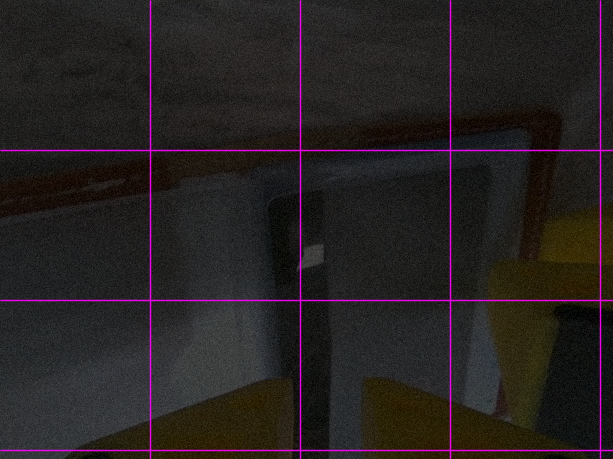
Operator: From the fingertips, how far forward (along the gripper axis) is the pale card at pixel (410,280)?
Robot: Projected onto the approach axis, the distance from the fingertips to the pale card at pixel (410,280) comes to 1.4 in.
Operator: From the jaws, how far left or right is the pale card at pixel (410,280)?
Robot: In the left-right direction, the pale card at pixel (410,280) is displaced from the claw by 0.8 in to the right.
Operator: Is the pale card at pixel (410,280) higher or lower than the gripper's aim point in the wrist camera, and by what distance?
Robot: To line the gripper up with the pale card at pixel (410,280) in its own frame, it must move 0.2 in up.
